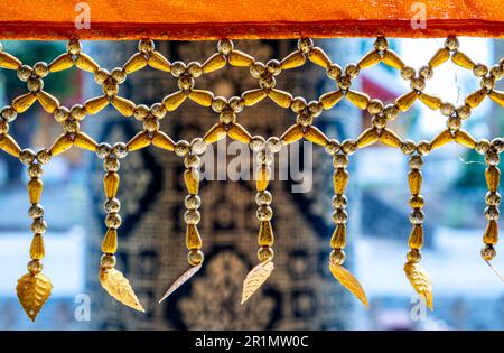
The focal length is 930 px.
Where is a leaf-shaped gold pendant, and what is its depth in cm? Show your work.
Location: (34, 293)
Endpoints: (30, 318), (36, 273)
Size in pixels = sqrt((36 - 30)**2 + (318 - 273)**2) = 45 px
Physical size ~ 2.1 cm
Distance from the camera = focal length * physical size / size in pixels = 930 * 2.1 / 45 = 43.4 cm
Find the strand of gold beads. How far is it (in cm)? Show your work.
Location: (34, 279)
Endpoints: (34, 319), (38, 151)
Size in pixels = sqrt((38 - 34)**2 + (319 - 151)**2) = 168 px
Physical size ~ 8.0 cm
Distance from the camera = focal length * physical size / size in pixels = 930 * 8.0 / 168 = 44.3 cm
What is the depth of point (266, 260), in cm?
44.5
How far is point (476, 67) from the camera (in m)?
0.44
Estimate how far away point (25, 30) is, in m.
0.44
